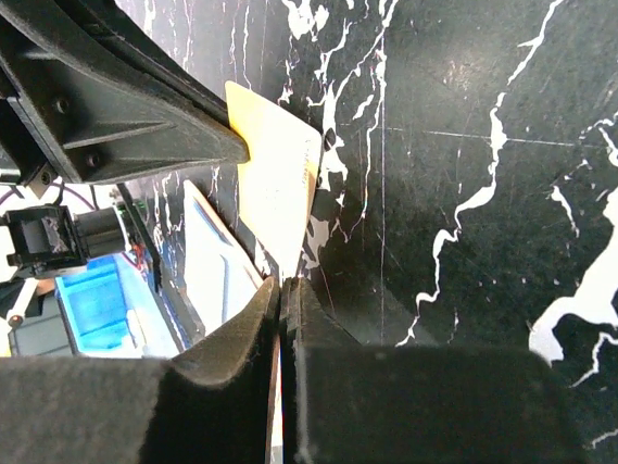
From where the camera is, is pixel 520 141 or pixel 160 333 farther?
pixel 160 333

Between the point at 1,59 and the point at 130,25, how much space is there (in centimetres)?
5.2

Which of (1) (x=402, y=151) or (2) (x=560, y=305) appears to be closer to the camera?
(2) (x=560, y=305)

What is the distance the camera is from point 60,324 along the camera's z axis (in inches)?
98.37

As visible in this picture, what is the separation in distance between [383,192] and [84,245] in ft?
1.588

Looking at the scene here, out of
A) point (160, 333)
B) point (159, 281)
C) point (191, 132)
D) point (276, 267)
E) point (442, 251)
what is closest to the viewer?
point (442, 251)

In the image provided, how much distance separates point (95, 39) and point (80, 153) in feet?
0.161

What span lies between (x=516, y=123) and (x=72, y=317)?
0.959 metres

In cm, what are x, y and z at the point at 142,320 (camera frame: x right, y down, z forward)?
(-30.1, 15.9, 76.9)

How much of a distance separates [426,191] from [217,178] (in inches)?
6.54

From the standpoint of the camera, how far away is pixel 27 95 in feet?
0.526

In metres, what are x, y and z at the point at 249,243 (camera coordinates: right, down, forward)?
(-0.035, 0.007, 0.248)

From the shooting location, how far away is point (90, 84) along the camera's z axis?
0.557 feet

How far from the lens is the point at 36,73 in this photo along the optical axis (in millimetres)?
161

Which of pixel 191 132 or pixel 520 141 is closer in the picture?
pixel 520 141

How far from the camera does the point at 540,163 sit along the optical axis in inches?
3.78

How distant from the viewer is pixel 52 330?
247.2cm

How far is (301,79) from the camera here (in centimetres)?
16.4

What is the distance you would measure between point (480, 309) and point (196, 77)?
0.684 feet

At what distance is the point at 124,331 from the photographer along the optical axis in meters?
0.977

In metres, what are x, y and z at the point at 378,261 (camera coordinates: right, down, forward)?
(0.025, 0.011, 0.154)

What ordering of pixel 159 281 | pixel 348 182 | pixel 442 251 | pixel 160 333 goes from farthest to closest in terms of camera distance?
pixel 160 333, pixel 159 281, pixel 348 182, pixel 442 251

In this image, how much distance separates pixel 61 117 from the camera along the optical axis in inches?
6.89
